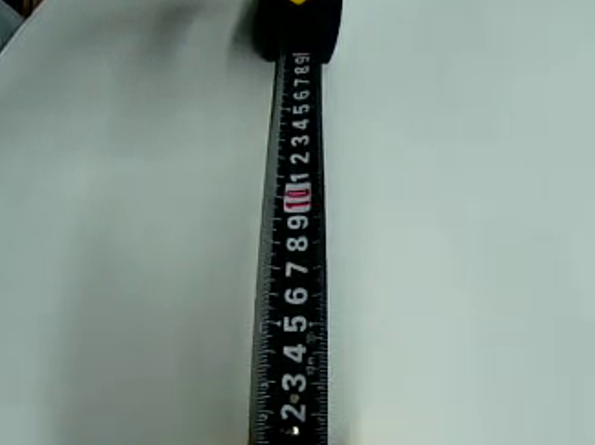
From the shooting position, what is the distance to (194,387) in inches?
5.18

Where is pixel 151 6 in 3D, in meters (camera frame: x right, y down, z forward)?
(-0.112, -0.171, 0.252)

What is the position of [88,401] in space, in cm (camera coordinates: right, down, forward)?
(-8.5, 7.0, 12.8)

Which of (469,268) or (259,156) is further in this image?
(259,156)

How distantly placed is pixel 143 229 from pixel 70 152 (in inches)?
2.94

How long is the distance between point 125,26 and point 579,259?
0.322m

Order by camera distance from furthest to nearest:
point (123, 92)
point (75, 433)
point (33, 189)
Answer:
point (123, 92) → point (33, 189) → point (75, 433)

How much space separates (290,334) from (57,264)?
115 millimetres

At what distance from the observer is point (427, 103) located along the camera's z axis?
0.196 metres

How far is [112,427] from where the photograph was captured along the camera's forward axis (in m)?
0.123

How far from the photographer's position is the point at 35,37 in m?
0.253

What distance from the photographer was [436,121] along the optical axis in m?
0.190

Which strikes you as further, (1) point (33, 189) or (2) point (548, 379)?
(1) point (33, 189)

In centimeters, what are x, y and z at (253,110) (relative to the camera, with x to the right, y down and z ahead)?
(-2.2, -5.8, 19.2)

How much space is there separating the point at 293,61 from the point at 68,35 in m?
0.200

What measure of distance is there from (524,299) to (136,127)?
207 millimetres

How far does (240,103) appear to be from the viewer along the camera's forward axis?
19.5 cm

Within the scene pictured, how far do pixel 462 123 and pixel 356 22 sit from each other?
0.331 feet

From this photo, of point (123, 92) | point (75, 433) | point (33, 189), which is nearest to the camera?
point (75, 433)

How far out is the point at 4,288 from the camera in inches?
5.89

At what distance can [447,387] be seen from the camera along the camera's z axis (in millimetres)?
131

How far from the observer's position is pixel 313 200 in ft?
0.481
